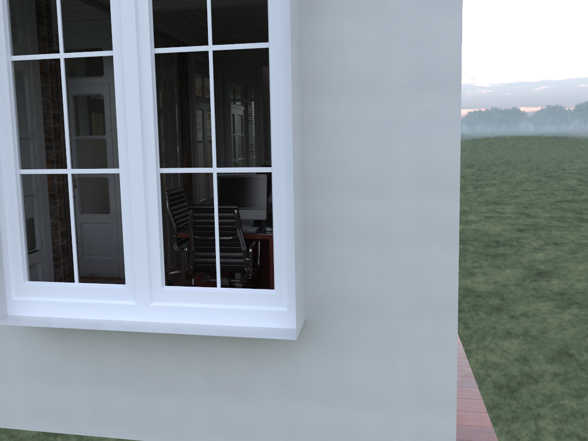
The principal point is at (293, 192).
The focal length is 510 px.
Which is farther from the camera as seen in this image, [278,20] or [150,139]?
[150,139]

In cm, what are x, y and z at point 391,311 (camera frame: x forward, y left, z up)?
(236, -45, -55)

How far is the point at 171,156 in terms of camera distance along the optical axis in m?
6.20

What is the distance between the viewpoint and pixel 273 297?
232 cm

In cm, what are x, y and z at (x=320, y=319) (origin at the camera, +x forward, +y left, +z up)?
(242, -12, -61)

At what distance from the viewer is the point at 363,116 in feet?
7.50

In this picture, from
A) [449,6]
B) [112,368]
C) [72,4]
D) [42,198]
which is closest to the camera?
[449,6]

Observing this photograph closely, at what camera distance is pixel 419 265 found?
2.31m

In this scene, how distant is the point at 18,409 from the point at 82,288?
90 centimetres

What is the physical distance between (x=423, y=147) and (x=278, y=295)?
3.05 ft

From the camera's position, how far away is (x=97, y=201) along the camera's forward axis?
5.74 meters

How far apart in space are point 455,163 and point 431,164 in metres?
0.10

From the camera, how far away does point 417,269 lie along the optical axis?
2.31 meters

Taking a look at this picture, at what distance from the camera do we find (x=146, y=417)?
8.67ft

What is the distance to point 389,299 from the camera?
2.35 meters

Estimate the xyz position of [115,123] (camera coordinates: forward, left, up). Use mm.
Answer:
(5571, 1960, 749)

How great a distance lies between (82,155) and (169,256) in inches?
60.1

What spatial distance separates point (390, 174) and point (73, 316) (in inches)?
66.0

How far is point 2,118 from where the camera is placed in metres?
2.47

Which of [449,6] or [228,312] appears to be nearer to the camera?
[449,6]

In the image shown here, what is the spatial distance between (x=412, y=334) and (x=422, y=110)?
102 cm

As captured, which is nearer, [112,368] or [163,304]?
[163,304]

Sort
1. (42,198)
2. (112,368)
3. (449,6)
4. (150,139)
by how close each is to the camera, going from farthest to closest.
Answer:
(42,198)
(112,368)
(150,139)
(449,6)
